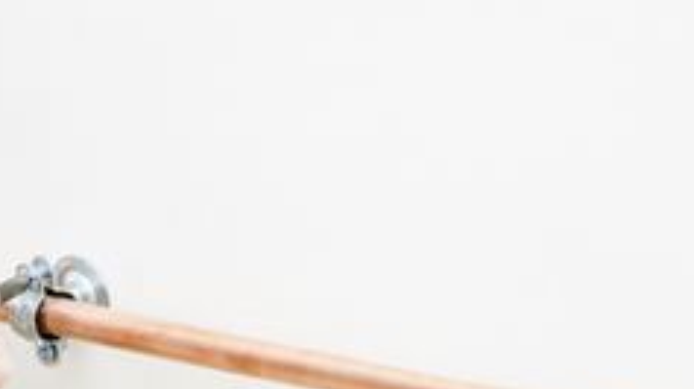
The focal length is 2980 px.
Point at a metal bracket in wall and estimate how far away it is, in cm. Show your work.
Location: (54, 288)
Edge pixels: (24, 337), (83, 258)
Size in the image = √((83 − 24)² + (337 − 258)²) = 99 px
Real size ≈ 4.0 cm
Depth = focal length × real size / size in the image = 2980 × 4.0 / 99 = 120.4 cm
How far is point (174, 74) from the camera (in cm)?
117.5
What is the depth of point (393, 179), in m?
1.128
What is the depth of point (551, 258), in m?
1.103
